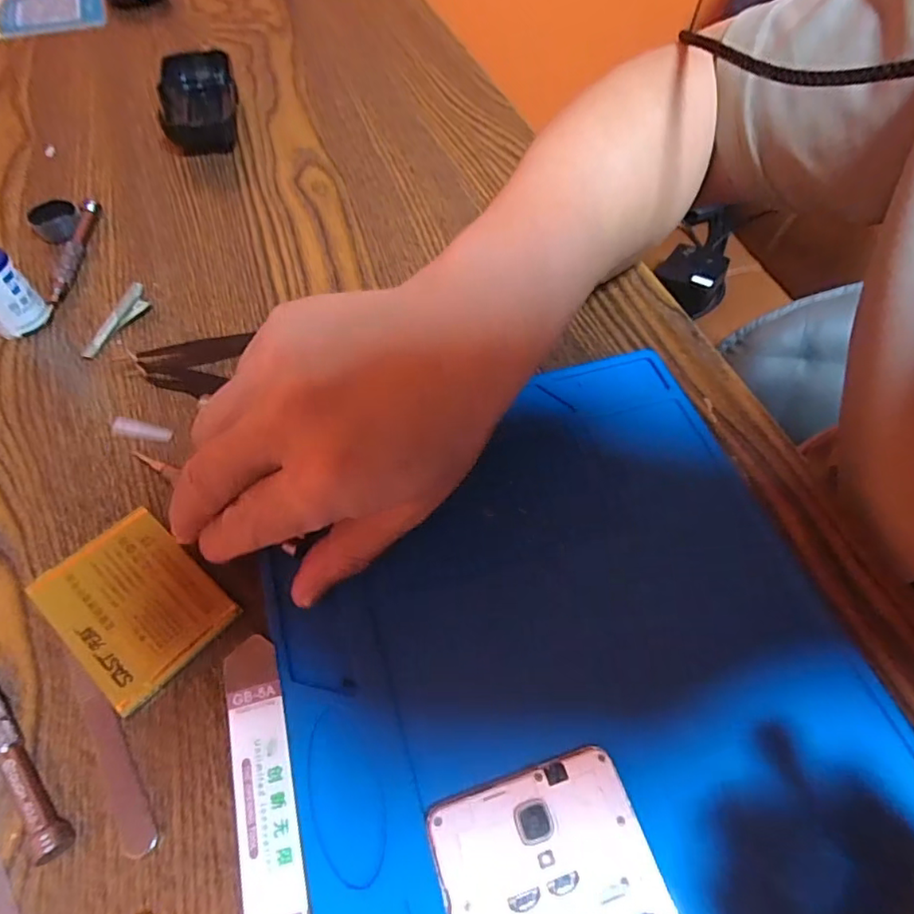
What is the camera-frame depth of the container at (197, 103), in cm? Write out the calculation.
Edge pixels: (197, 50), (197, 156)
Real size across the line of sight: about 8.2 cm
Size in pixels = 156 - 50 = 106 px
Focal length: about 560 px
Distance = focal length * real size / size in pixels = 560 * 8.2 / 106 = 43.3 cm
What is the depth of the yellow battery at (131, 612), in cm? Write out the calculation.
Edge pixels: (77, 551), (184, 666)
Real size across the line of sight: about 6.6 cm
Size in pixels = sqrt((184 - 77)^2 + (666 - 551)^2) = 157 px
Distance = focal length * real size / size in pixels = 560 * 6.6 / 157 = 23.5 cm
